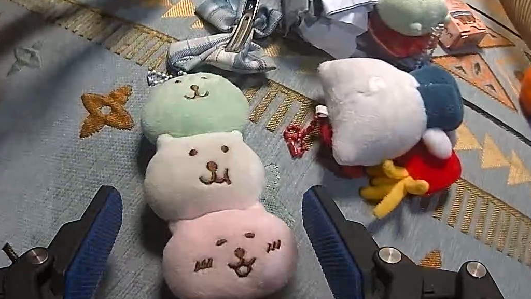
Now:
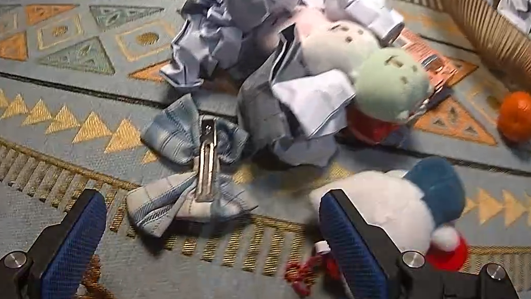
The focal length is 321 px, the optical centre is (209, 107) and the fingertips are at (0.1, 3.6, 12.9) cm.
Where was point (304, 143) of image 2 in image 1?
[325, 25]
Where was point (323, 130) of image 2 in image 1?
[342, 16]
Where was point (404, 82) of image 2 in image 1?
out of view
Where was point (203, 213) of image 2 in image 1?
[227, 60]
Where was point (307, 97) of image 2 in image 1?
out of view
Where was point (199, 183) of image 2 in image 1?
[232, 40]
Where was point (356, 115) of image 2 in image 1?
[377, 24]
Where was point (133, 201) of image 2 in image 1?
[174, 47]
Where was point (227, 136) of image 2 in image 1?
[265, 17]
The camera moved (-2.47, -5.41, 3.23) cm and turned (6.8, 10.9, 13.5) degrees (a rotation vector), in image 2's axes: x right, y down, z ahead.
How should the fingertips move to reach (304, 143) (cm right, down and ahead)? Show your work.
In image 1: (325, 25)
Lens distortion: too large to triangulate
Depth ≈ 15.4 cm
Right of the camera = (x − centre x) × depth / focal length = (304 − 209) × 15.4 / 321 = 4.6 cm
Down from the camera = (y − centre y) × depth / focal length = (143 − 107) × 15.4 / 321 = 1.7 cm
From the fingertips = (right, down, depth) − fingertips = (4.6, 1.7, 15.4) − (0.1, 3.6, 12.9) = (4.5, -1.9, 2.5) cm
Between the fingers? no
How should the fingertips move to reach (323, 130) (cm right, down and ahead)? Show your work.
In image 1: (342, 16)
Lens distortion: too large to triangulate
Depth ≈ 14.9 cm
Right of the camera ≈ 5.5 cm
Down from the camera ≈ 1.1 cm
From the fingertips = (right, down, depth) − fingertips = (5.5, 1.1, 14.9) − (0.1, 3.6, 12.9) = (5.4, -2.5, 2.0) cm
Between the fingers? no
